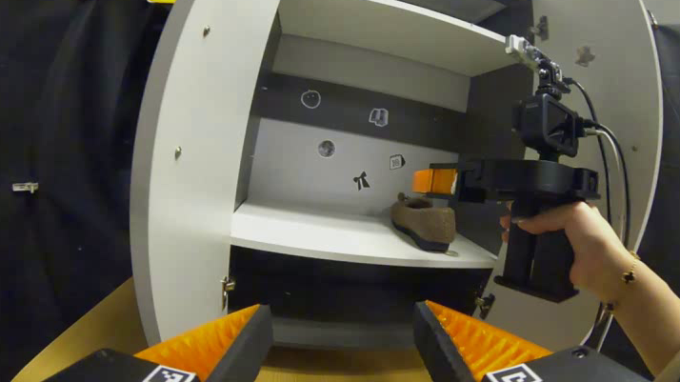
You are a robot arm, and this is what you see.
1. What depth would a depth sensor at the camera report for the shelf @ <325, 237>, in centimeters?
52.0 centimeters
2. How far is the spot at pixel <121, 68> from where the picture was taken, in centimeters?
71.0 centimeters
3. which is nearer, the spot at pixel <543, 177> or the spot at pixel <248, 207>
the spot at pixel <543, 177>
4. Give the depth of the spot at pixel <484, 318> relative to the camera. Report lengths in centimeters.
47.7 centimeters
